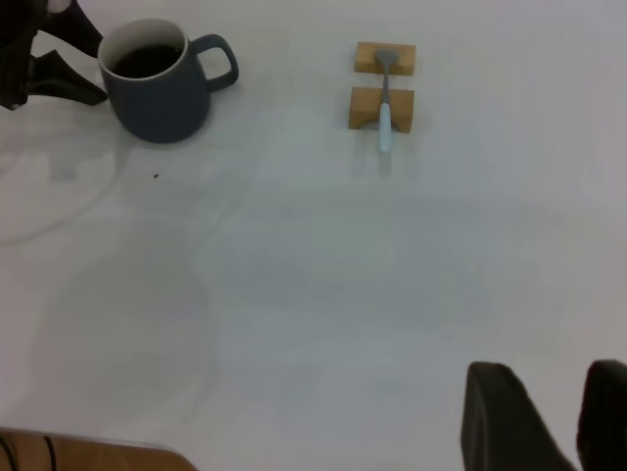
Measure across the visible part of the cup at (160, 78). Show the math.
Real size ≈ 13.0 cm
Opposite edges: (109, 96), (234, 54)
Size in pixels = sqrt((234 - 109)^2 + (96 - 54)^2) = 132 px
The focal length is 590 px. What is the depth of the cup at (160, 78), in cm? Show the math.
Distance = focal length * real size / size in pixels = 590 * 13.0 / 132 = 58.1 cm
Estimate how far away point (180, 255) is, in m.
0.526
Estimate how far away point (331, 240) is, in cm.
52.8
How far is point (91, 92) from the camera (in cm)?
57.8
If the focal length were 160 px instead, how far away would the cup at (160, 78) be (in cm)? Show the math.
Distance = focal length * real size / size in pixels = 160 * 13.0 / 132 = 15.8 cm
